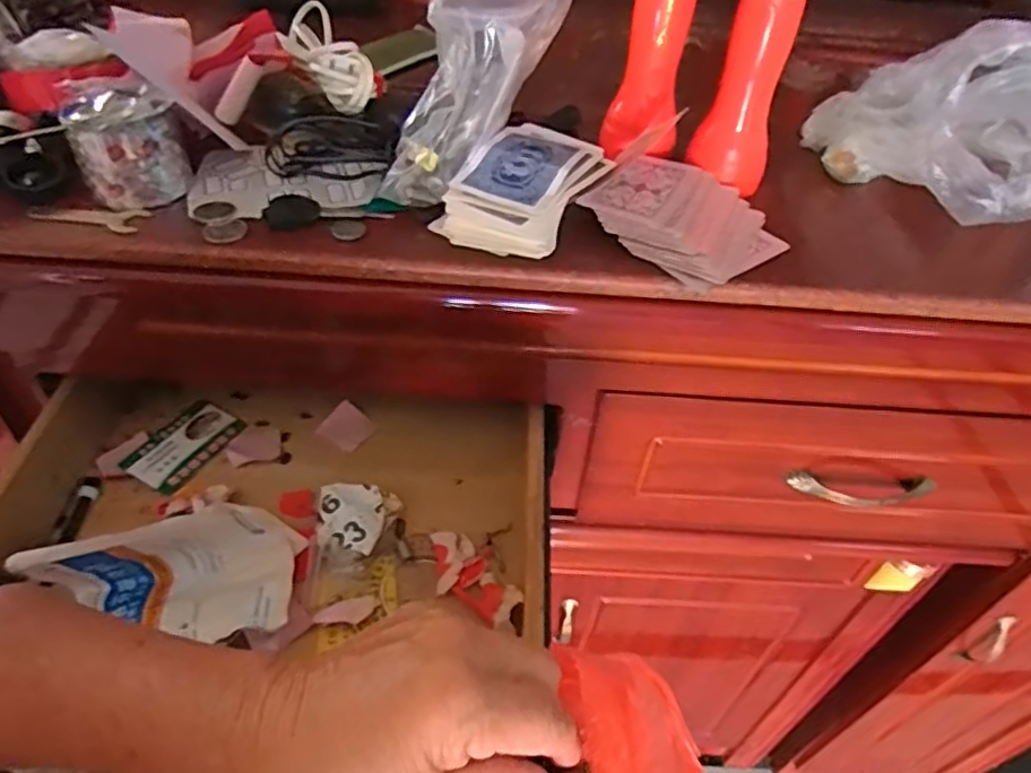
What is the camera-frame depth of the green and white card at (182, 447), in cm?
57.5
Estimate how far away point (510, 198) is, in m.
0.398
